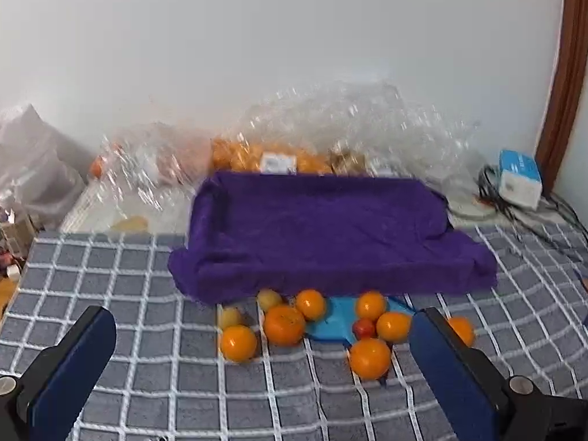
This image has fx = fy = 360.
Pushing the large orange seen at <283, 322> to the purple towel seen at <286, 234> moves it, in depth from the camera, farther
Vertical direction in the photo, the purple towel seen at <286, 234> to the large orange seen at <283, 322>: down.
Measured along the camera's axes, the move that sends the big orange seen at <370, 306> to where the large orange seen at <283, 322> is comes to 8.8 cm left, 0.6 cm down and 2.2 cm back.
